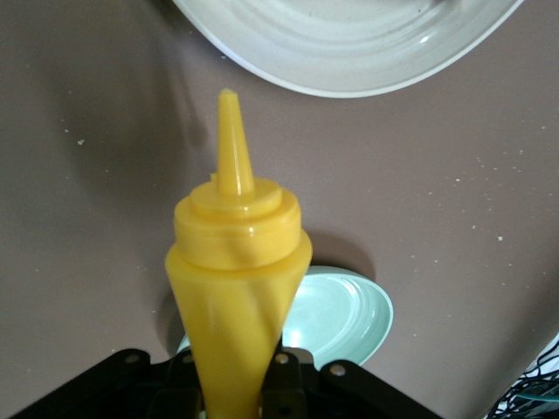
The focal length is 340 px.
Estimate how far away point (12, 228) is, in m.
0.190
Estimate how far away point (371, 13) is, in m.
0.168
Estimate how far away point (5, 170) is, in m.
0.171
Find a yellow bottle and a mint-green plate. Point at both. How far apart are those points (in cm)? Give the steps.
Yellow bottle: pixel (238, 261), depth ≈ 8.6 cm
Mint-green plate: pixel (341, 314), depth ≈ 32.5 cm
Gap in the image plane ≈ 11.1 cm
Depth gap = 32.5 - 8.6 = 23.9 cm
Total distance = √(gap in the image plane² + depth gap²) = √(11.1² + 23.9²) = 26.4 cm
